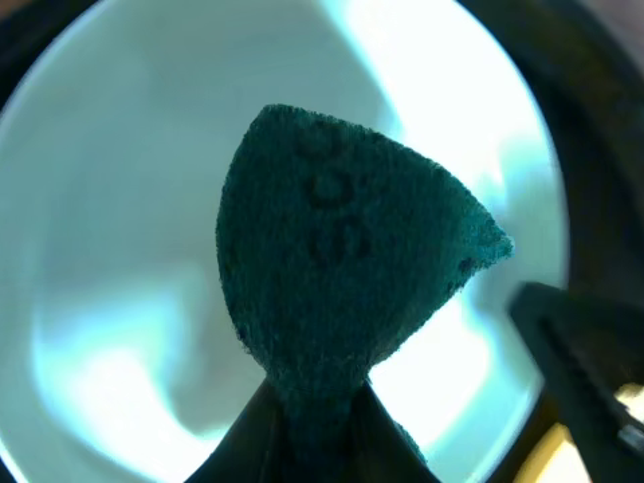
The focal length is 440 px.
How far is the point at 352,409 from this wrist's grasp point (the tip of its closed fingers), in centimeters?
2.0

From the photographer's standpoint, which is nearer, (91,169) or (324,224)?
(324,224)

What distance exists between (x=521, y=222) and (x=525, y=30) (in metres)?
0.077

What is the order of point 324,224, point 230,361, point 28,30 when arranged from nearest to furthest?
point 324,224 → point 28,30 → point 230,361

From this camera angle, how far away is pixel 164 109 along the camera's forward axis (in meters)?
0.125

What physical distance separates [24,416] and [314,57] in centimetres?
13.5

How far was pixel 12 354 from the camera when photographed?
4.42 inches

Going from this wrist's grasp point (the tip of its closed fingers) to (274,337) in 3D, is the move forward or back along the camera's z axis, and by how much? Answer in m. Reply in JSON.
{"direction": "back", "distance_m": 0.020}

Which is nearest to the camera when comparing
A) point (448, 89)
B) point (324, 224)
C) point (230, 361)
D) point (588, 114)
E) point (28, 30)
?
point (324, 224)

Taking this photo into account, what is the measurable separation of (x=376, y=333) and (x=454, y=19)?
0.118 m

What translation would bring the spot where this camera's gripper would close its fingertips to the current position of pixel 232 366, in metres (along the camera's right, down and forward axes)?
(-0.025, 0.005, 0.040)

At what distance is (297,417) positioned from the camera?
7.4 cm

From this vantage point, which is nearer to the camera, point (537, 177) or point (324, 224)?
point (324, 224)

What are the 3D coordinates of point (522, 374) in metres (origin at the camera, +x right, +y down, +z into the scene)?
(0.080, 0.053, 0.173)

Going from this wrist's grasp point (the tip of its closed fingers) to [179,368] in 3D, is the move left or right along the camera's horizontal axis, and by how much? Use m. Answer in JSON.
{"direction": "left", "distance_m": 0.041}

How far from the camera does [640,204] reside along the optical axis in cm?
21.9

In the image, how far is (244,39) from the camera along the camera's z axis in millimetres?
131

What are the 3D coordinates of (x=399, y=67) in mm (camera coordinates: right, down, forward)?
(27, -61, 152)

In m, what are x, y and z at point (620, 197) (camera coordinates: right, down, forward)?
(0.145, -0.021, 0.213)

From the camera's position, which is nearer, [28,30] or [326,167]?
[326,167]

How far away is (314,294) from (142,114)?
0.270 feet

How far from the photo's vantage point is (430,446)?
172mm

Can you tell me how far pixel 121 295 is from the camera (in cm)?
12.5

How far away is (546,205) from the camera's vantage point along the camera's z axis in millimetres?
165

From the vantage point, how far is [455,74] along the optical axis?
155mm

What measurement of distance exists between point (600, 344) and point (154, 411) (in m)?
0.144

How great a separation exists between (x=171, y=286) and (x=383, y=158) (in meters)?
0.080
